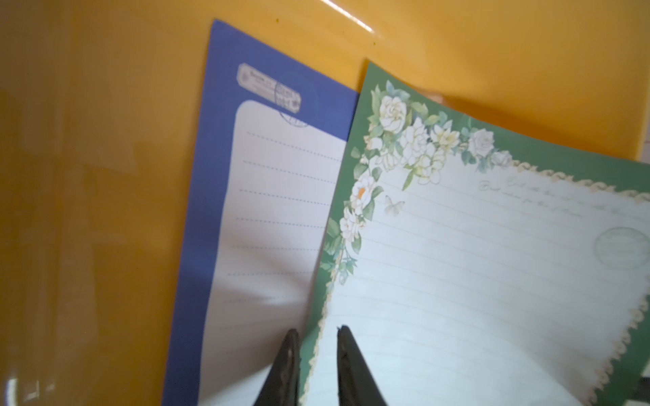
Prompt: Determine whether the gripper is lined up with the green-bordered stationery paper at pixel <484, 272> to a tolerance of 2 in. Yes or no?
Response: No.

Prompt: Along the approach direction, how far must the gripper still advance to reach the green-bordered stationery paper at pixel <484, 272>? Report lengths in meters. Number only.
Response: 0.035

